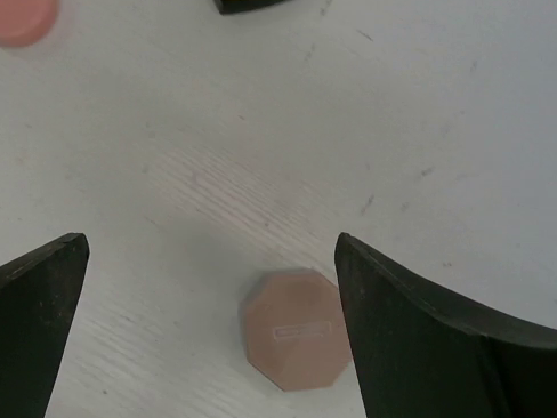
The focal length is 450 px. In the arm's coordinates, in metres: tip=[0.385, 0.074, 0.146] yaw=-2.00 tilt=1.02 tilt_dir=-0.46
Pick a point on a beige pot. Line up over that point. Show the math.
Beige pot: pixel (296, 328)
Going straight down, the gripper lands at: (208, 248)
Gap right in the picture ≈ 0.050 m
Gap up in the picture ≈ -0.044 m
Picture right, in the arm's axes = (cos(yaw), sin(yaw)) = (cos(-2.00), sin(-2.00)) = (-0.416, -0.909)
Picture up, in the arm's axes = (-sin(yaw), cos(yaw)) = (0.909, -0.416)
Move = gap right × picture right + gap up × picture up = 0.050 × (-0.416, -0.909) + (-0.044) × (0.909, -0.416) = (-0.061, -0.027) m
Goal = tip + move = (0.385, 0.074) + (-0.061, -0.027) = (0.324, 0.047) m
Distance to move = √((-0.061)² + (-0.027)²) = 0.067 m
Lined up before moving (within 0.02 m)? 0.067 ≥ 0.02, so no
